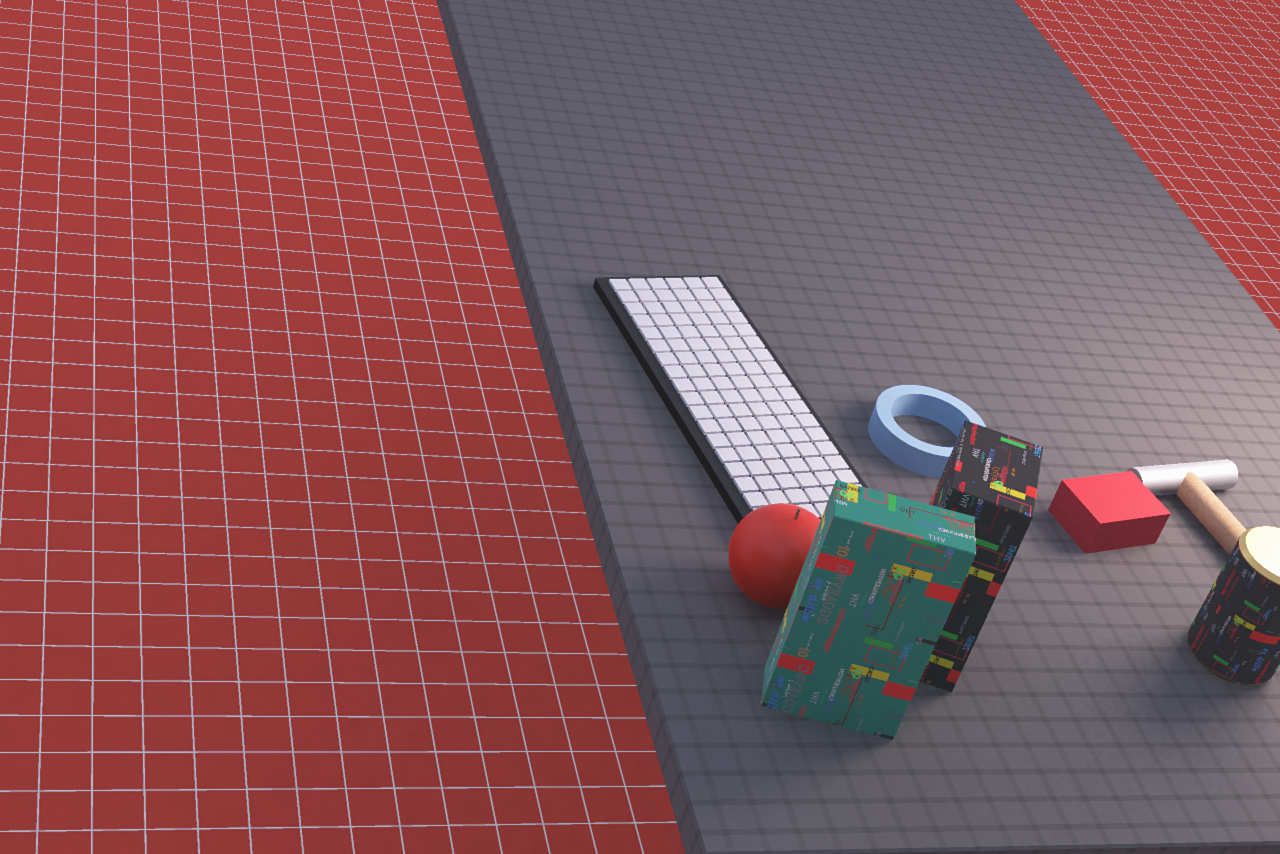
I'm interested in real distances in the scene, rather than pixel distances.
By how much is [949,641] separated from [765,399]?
33.0cm

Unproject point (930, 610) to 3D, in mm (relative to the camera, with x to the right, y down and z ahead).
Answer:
(198, 125, 1299)

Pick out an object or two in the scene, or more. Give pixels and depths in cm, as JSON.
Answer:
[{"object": "keyboard", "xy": [727, 392], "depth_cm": 164.6}, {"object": "hammer", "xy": [1198, 493], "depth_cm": 168.3}]

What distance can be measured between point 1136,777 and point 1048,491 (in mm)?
336

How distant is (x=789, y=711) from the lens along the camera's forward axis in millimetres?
1367

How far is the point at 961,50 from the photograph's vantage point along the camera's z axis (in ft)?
7.909

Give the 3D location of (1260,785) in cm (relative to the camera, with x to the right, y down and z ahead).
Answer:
(46.5, 26.8, 142.8)

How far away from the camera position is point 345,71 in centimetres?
370.8

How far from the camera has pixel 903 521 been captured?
50.25 inches

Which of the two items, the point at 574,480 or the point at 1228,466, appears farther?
the point at 574,480

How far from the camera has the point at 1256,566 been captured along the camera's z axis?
1.463m

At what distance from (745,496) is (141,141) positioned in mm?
2107

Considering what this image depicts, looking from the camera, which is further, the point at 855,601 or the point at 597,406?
the point at 597,406

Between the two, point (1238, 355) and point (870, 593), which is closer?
point (870, 593)

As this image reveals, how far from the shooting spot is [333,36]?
12.511 feet

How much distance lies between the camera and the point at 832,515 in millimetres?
1269

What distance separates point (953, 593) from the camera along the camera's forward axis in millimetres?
1288

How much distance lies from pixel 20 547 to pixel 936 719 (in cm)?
147.9
